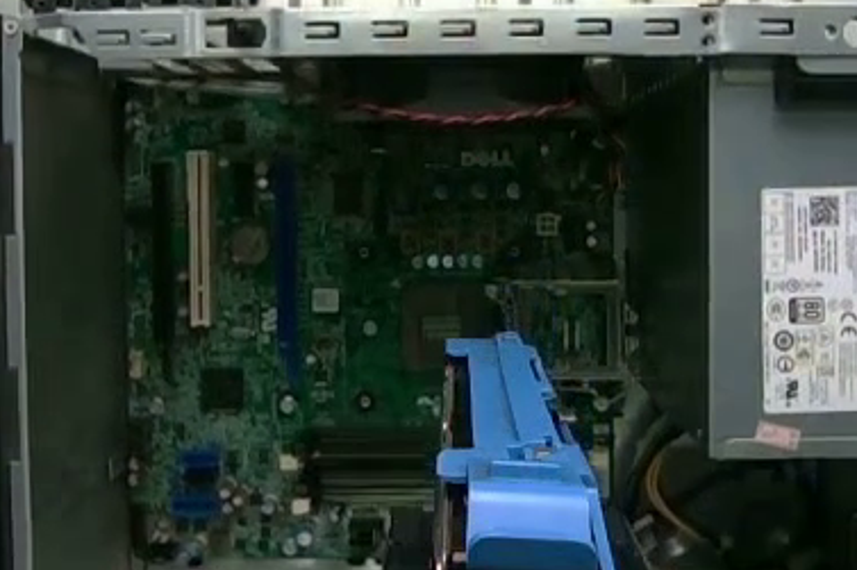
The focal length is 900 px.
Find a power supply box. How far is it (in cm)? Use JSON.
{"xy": [819, 264], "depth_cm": 30.8}
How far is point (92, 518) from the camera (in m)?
0.407
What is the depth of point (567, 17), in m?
0.291
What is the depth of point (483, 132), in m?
0.447
